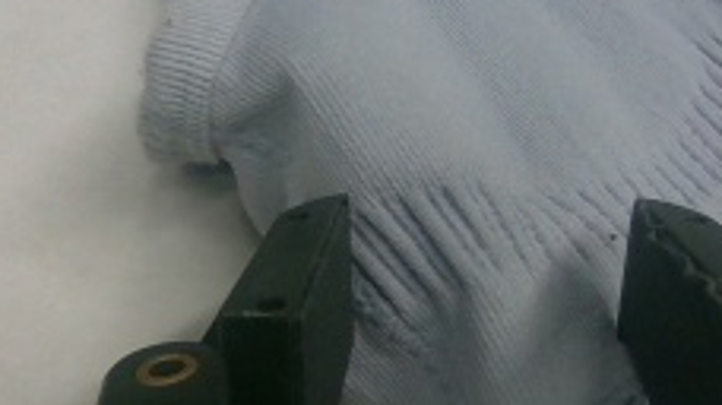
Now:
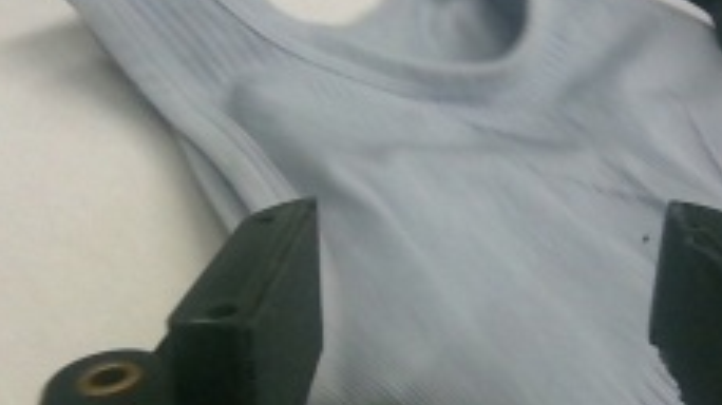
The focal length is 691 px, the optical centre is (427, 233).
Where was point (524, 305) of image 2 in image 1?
hidden
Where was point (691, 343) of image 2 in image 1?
on the gripper
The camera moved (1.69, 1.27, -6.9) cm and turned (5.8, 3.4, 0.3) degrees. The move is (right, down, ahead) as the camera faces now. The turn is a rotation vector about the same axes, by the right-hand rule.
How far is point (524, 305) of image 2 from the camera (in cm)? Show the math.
In image 1: hidden, so can't triangulate
Depth ≈ 20.6 cm
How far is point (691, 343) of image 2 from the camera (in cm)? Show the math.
In image 1: it moves with the camera, so can't triangulate
Depth ≈ 9.3 cm
